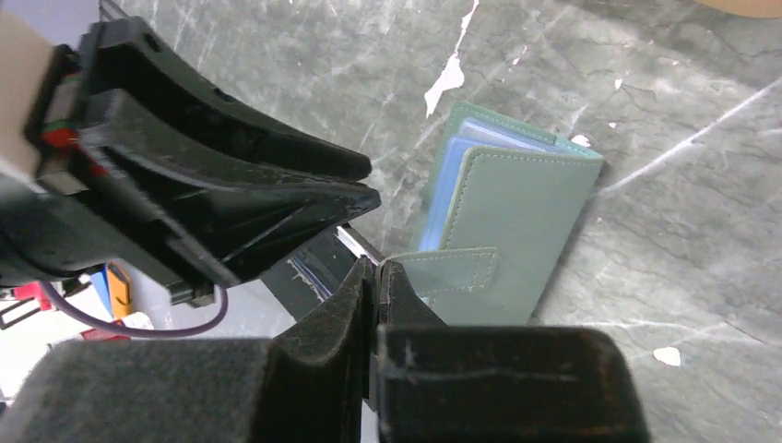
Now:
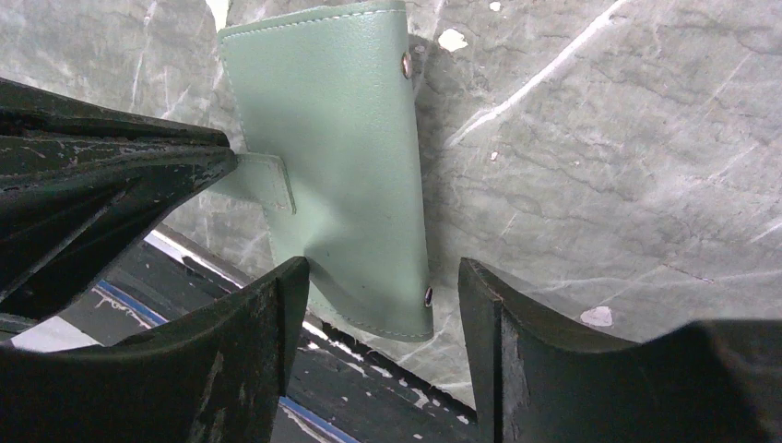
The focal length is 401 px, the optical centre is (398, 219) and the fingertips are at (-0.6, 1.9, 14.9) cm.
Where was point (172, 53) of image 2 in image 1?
[394, 124]
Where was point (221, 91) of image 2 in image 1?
[420, 150]
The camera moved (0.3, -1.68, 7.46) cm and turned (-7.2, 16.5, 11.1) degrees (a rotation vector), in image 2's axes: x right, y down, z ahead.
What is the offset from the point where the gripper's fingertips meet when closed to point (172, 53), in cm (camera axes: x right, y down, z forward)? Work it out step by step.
Match in image 1: (394, 124)
Lens distortion: small
With the camera's turn undone = (394, 124) rotated by (7.2, -16.5, -11.1) degrees = (247, 77)
Shift in x = 247 - 172 = 75 px
Pixels from centre = 247 - 398 = -151 px
Depth = (focal length * move right - pixels from centre * move ahead) / shift = (401 * 0.3 - (-151) * 7.46) / 75 = (120.3 - (-1126.46)) / 75 = 1246.76 / 75 = 16.6 cm
Right of the camera = (x - centre x) * depth / focal length = (172 - 398) * 16.6 / 401 = -9.4 cm
Down from the camera = (y - centre y) * depth / focal length = (53 - 219) * 16.6 / 401 = -6.9 cm
Offset = (right, down, depth) - fingertips = (-9.4, -6.9, 16.6) - (-0.6, 1.9, 14.9) = (-8.8, -8.8, 1.7) cm
Between the fingers? no
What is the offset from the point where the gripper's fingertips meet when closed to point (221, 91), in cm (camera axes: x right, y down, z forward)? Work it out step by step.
Match in image 1: (420, 150)
Lens distortion: small
With the camera's turn undone = (420, 150) rotated by (7.2, -16.5, -11.1) degrees = (282, 102)
Shift in x = 282 - 221 = 61 px
Pixels from centre = 282 - 398 = -116 px
Depth = (focal length * move right - pixels from centre * move ahead) / shift = (401 * 0.3 - (-116) * 7.46) / 61 = (120.3 - (-865.36)) / 61 = 985.66 / 61 = 16.2 cm
Right of the camera = (x - centre x) * depth / focal length = (221 - 398) * 16.2 / 401 = -7.2 cm
Down from the camera = (y - centre y) * depth / focal length = (91 - 219) * 16.2 / 401 = -5.2 cm
Offset = (right, down, depth) - fingertips = (-7.2, -5.2, 16.2) - (-0.6, 1.9, 14.9) = (-6.6, -7.1, 1.3) cm
Between the fingers? no
